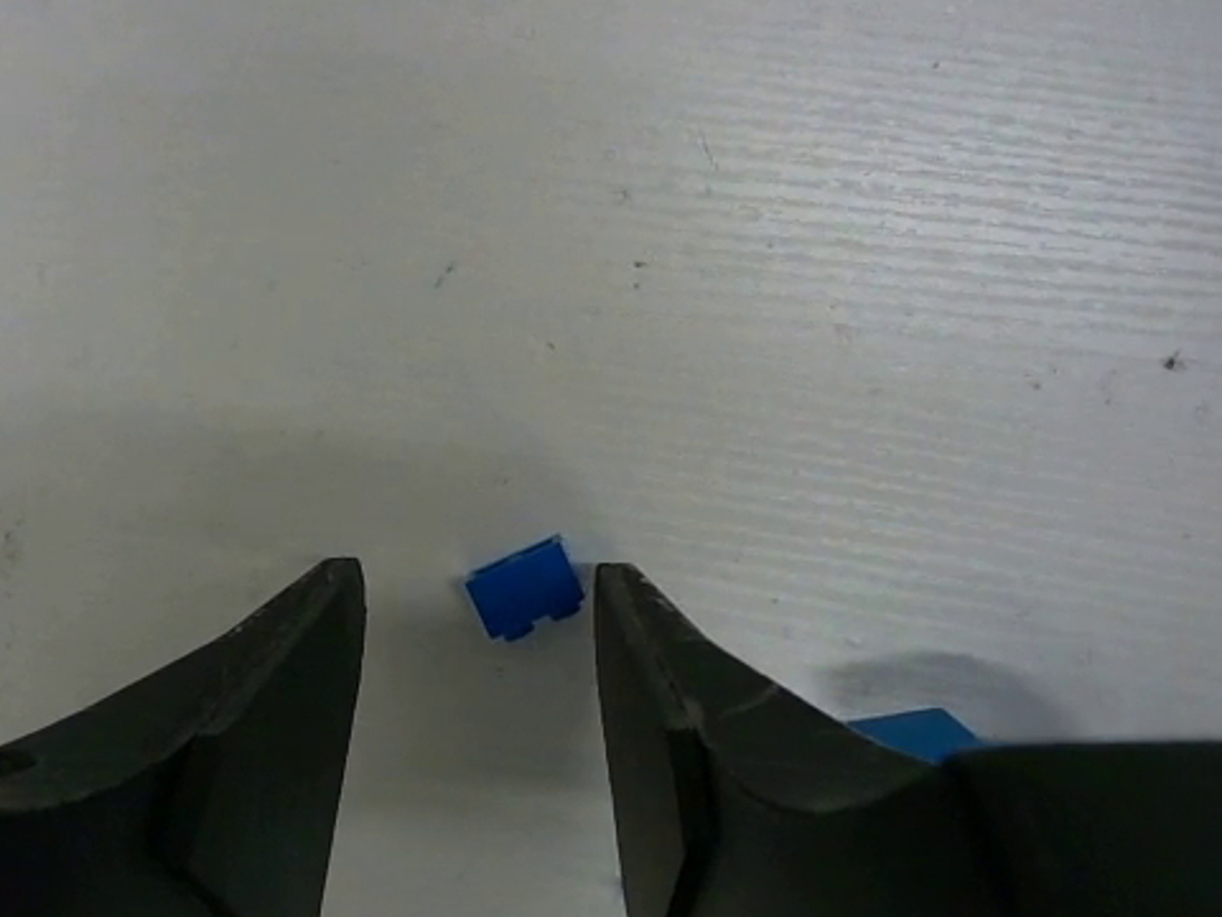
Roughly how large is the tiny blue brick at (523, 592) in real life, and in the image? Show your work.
Actual size: about 1.6 cm
Edge pixels: (477, 613), (573, 571)
Apparent size = sqrt((573 - 477)^2 + (613 - 571)^2) = 105 px
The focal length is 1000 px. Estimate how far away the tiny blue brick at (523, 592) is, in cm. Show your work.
Distance from the camera = focal length * actual size / apparent size = 1000 * 1.6 / 105 = 15.2 cm
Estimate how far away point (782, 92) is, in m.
0.15
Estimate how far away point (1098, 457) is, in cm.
14.9
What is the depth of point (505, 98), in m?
0.15
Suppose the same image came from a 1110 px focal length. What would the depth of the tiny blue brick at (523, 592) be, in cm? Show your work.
Distance from the camera = focal length * actual size / apparent size = 1110 * 1.6 / 105 = 16.9 cm
